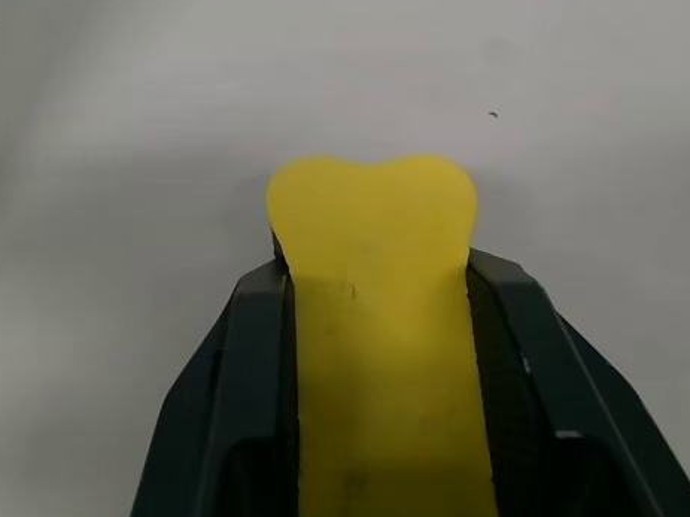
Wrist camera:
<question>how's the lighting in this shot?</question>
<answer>It's soft and fairly dim, with faint blurry shadows on the pale surface.</answer>
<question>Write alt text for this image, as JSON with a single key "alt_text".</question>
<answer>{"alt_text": "A yellow object between two dark gripper fingers against a plain pale grey surface."}</answer>
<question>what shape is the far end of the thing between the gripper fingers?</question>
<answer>It has two rounded lobes with a shallow dip between them.</answer>
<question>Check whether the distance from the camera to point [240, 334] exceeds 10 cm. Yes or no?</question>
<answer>no</answer>
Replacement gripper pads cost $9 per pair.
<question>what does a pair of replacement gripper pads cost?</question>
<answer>$9 per pair</answer>
